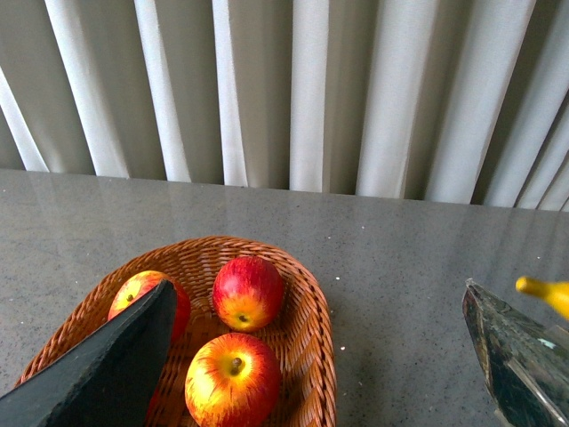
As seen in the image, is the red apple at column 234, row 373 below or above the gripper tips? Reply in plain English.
The red apple at column 234, row 373 appears below the gripper tips in the image.
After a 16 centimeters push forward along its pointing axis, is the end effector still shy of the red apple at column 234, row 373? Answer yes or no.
no
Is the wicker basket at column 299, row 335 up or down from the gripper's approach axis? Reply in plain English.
For pointing at the wicker basket at column 299, row 335, the required vertical shift in the gripper's frame is down.
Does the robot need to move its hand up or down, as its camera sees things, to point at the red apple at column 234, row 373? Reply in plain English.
Going by the hand-eye camera, the hand must shift toward the red apple at column 234, row 373 down.
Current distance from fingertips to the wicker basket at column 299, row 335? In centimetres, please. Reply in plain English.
The distance from the fingertips to the wicker basket at column 299, row 335 is 25.3 centimeters.
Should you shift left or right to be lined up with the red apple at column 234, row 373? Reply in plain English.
The lateral correction needed for the red apple at column 234, row 373 is to the left.
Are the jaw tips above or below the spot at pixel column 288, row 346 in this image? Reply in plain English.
In the image, the jaw tips are above the spot at pixel column 288, row 346.
